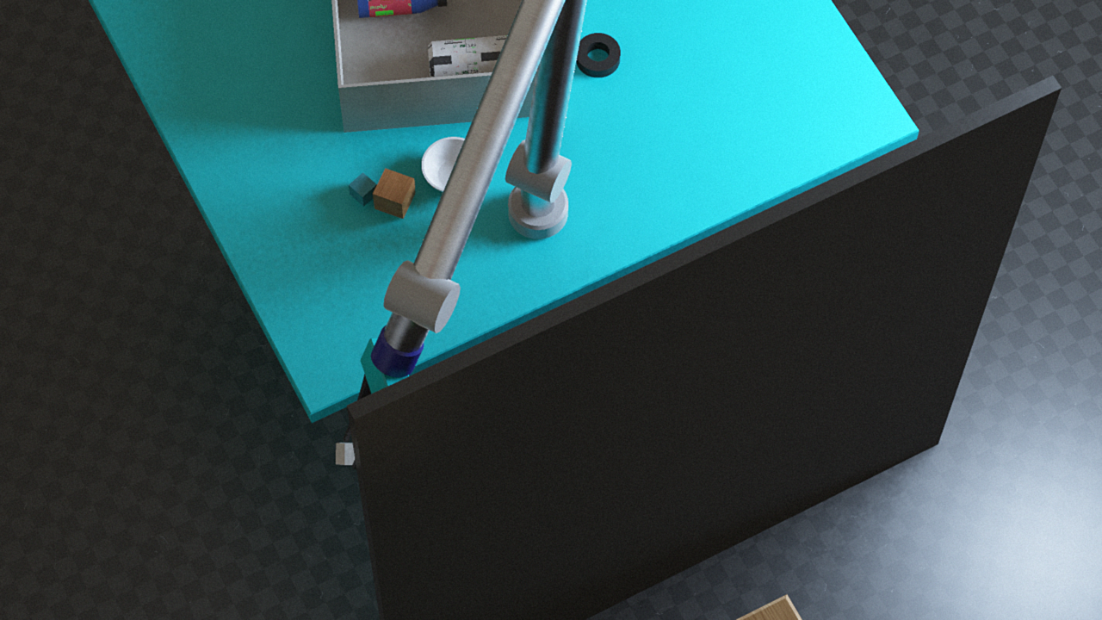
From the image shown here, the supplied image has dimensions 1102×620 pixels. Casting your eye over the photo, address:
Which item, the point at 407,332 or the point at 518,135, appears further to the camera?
the point at 518,135

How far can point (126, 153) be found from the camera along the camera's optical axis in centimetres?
442.4

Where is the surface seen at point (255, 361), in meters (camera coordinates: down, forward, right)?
(0.083, 4.255, -0.477)

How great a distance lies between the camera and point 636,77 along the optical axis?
3709 millimetres

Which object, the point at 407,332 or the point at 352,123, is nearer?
the point at 407,332

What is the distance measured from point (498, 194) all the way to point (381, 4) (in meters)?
0.330

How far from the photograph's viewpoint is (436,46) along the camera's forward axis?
3.655m

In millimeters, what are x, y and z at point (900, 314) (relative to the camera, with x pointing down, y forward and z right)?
(6, 3611, 479)

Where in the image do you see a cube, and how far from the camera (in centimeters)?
(393, 193), 357.5 centimeters

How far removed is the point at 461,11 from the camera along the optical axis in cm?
375.2

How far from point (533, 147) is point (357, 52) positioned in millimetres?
407

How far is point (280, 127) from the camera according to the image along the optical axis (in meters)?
3.669

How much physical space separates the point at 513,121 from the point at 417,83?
1.700ft

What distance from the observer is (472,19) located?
12.291 feet

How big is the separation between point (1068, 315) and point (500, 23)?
45.28 inches

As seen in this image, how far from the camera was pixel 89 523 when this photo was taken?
412.9 centimetres

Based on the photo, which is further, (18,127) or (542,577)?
(18,127)

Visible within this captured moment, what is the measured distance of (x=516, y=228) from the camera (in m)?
3.587
